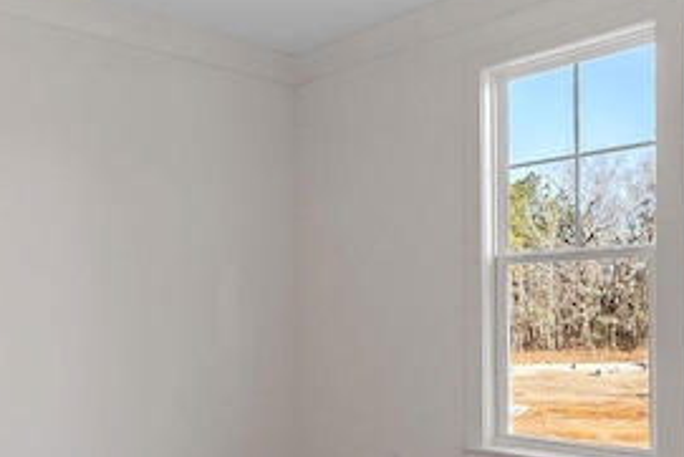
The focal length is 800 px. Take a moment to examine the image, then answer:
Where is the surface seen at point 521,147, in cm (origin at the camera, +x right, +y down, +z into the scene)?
(85, -38, 429)

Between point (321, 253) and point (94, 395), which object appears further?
point (321, 253)

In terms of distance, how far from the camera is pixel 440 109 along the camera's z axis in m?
4.44

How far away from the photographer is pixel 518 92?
433 cm

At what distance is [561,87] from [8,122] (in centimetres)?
265

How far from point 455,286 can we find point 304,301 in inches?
43.5

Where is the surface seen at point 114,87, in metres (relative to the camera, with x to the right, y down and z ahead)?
(-1.21, -0.75, 4.19)

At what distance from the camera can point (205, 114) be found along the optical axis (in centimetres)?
466

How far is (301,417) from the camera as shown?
4953mm

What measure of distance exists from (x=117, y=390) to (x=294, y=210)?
169 cm

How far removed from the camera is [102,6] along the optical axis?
4.12 m

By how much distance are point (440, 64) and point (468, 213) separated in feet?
2.66

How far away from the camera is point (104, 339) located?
3.99m

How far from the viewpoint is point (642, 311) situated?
149 inches

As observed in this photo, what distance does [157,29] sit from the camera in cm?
440

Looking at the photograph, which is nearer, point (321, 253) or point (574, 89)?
point (574, 89)

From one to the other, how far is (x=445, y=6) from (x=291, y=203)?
4.77 feet

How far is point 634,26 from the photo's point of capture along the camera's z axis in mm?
3849

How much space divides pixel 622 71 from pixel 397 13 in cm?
121

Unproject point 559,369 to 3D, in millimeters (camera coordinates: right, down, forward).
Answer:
(1007, 692, 4028)

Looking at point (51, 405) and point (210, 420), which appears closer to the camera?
point (51, 405)
